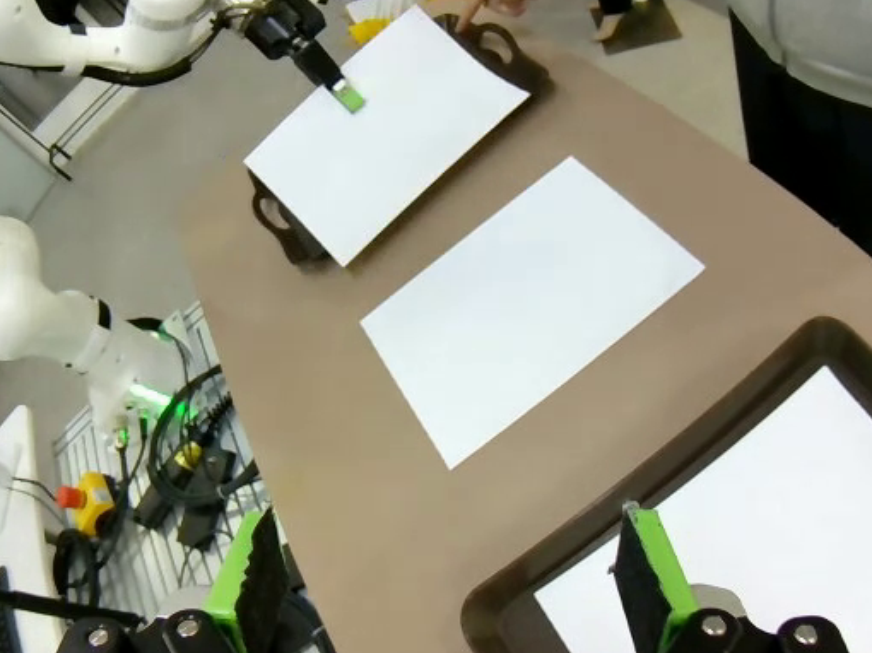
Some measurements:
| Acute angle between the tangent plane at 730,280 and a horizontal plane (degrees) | 0° |
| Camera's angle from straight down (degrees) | 38° |
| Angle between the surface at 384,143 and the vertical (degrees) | 66° |
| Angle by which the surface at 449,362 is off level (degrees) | 0° |
